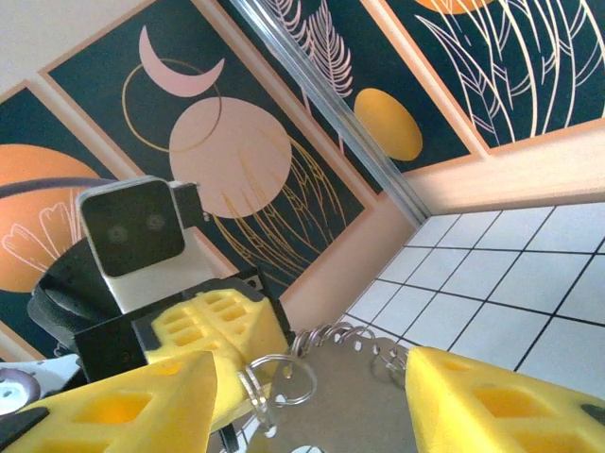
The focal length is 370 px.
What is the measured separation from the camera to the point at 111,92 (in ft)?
2.31

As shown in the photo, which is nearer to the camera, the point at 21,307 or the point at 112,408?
the point at 112,408

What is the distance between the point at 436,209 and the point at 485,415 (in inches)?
33.73

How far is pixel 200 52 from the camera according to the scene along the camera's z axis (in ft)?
2.50

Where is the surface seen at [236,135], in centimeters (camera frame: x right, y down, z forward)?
(-13.7, -20.0, 78.3)

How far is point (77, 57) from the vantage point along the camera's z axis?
0.69 meters

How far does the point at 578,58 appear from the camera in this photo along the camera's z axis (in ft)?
1.41

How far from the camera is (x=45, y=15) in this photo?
670mm

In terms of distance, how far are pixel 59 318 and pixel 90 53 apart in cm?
64.6

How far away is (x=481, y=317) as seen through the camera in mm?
503

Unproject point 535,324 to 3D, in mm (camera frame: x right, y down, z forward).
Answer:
(275, 111, 436)

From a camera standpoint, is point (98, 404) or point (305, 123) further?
point (305, 123)

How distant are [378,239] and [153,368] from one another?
827 millimetres

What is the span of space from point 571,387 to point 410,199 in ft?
1.88

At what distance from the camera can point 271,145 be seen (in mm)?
807

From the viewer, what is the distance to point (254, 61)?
79.6 cm

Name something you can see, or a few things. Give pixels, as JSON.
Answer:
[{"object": "keyring", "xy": [313, 382]}]
